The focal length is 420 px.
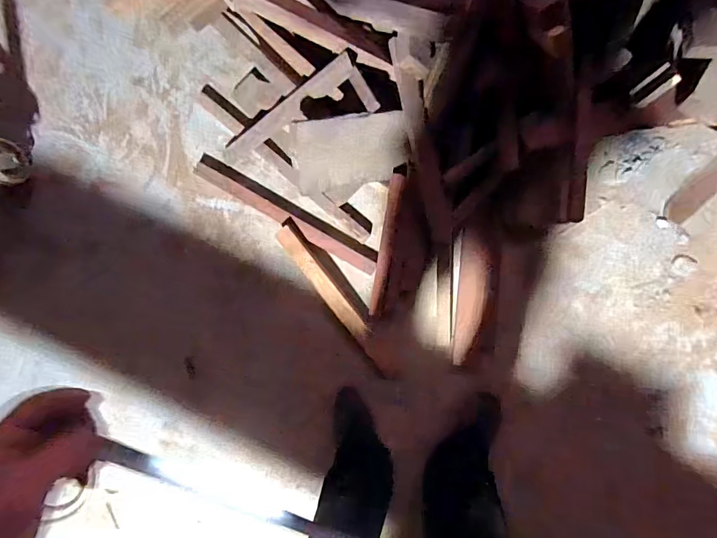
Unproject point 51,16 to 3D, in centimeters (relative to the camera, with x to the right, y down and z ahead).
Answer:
(-89.7, -73.8, 122.9)

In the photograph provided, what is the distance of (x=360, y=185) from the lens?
1.058 m

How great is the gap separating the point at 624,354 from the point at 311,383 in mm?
805

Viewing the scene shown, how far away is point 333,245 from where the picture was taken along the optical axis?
1075 millimetres

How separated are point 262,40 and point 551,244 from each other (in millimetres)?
868

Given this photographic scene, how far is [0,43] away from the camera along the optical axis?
48.13 inches

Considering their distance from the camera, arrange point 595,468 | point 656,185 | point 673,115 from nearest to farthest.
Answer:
point 673,115 → point 656,185 → point 595,468

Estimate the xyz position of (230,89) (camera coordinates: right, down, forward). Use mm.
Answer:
(-336, -472, 1110)

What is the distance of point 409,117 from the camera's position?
3.102 feet

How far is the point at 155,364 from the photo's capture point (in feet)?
4.068

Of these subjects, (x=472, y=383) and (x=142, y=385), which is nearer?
(x=472, y=383)

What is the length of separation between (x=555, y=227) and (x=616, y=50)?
38.8cm

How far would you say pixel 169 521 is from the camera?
1173mm

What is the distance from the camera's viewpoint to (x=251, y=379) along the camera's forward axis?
1269mm

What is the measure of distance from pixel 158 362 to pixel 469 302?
0.901 meters

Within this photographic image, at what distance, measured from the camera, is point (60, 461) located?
303 mm

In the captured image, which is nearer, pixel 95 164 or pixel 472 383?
pixel 472 383

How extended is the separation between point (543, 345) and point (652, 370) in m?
0.258

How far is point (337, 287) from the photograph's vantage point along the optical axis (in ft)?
3.555

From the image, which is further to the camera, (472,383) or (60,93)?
(60,93)

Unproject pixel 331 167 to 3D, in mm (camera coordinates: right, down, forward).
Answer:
(-62, -230, 962)

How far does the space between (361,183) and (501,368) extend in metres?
0.564

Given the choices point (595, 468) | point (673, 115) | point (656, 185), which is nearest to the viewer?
point (673, 115)
